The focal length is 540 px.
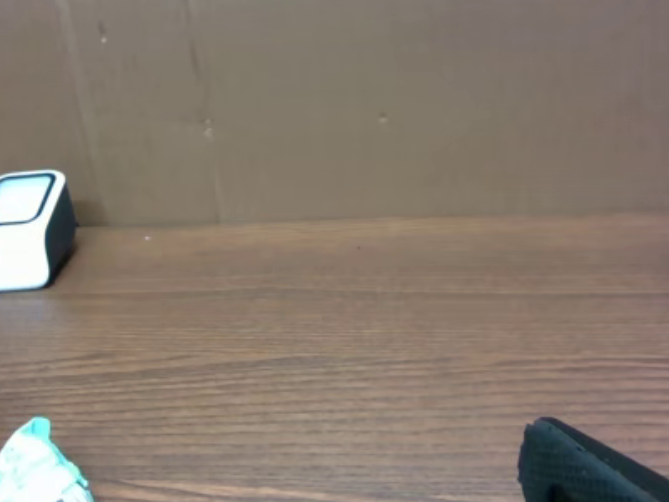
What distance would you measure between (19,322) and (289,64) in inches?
14.60

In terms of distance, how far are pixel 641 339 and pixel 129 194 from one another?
0.536m

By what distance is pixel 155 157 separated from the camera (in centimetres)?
61.7

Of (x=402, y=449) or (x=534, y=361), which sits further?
(x=534, y=361)

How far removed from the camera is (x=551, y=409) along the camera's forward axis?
14.18 inches

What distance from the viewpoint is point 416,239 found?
0.586 m

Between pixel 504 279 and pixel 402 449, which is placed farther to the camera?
pixel 504 279

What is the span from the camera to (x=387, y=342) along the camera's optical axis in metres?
0.426

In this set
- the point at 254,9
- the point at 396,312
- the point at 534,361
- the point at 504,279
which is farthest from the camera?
the point at 254,9

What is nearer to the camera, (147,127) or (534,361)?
(534,361)

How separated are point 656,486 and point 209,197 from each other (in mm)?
601

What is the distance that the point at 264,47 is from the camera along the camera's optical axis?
56.0cm

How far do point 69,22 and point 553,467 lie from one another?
62.7cm

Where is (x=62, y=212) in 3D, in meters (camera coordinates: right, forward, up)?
(-0.292, 0.548, 0.041)

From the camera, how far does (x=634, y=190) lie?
2.017ft

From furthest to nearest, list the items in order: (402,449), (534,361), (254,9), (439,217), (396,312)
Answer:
(439,217) → (254,9) → (396,312) → (534,361) → (402,449)

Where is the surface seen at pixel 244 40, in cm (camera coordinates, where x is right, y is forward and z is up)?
(-9.5, 55.7, 22.1)

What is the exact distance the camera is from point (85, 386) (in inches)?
15.09

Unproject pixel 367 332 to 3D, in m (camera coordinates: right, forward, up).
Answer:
(0.025, 0.438, -0.065)

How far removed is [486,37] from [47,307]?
19.72 inches

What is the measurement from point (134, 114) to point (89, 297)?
223 millimetres

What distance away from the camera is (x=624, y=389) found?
1.232ft

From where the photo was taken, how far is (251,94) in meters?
0.581
